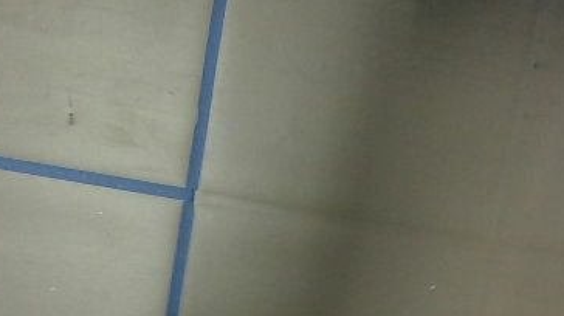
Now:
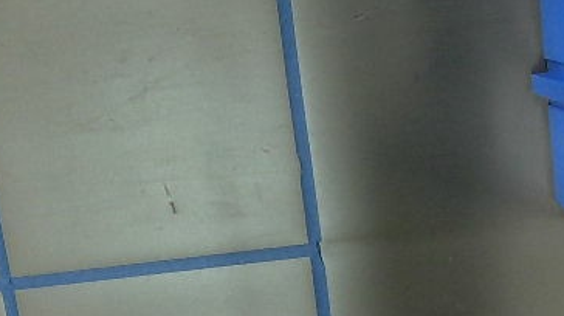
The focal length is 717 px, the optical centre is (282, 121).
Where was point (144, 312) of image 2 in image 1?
[15, 207]
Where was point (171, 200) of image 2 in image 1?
[71, 111]
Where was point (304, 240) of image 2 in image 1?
[182, 184]
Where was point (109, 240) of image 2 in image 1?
[2, 131]
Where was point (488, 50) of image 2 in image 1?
[392, 63]
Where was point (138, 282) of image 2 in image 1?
[18, 178]
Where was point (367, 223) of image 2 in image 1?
[242, 185]
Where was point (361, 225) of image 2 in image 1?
[236, 185]
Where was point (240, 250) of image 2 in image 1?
[121, 176]
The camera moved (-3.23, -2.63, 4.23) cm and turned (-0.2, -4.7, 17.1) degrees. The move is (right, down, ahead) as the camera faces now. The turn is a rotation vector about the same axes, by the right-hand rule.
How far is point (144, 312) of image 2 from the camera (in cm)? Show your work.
In image 1: (15, 207)
Lens distortion: small
Without the rotation = (15, 207) rotated by (0.2, 4.7, -17.1) degrees = (115, 267)
Parallax in y = 267 − 312 = -45 px
Pixels from centre = 267 − 121 = 146 px
Depth = (focal length × move down − pixels from centre × move ahead) / parallax = (717 × (-2.63) − 146 × 4.23) / (-45) = (-1885.71 − 617.58) / (-45) = -2503.29 / (-45) = 55.6 cm
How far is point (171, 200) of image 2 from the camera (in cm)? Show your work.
In image 1: (71, 111)
Lens distortion: small
Without the rotation = (71, 111) rotated by (0.2, 4.7, -17.1) degrees = (139, 161)
Parallax in y = 161 − 200 = -39 px
Pixels from centre = 161 − 121 = 40 px
Depth = (focal length × move down − pixels from centre × move ahead) / parallax = (717 × (-2.63) − 40 × 4.23) / (-39) = (-1885.71 − 169.2) / (-39) = -2054.91 / (-39) = 52.7 cm
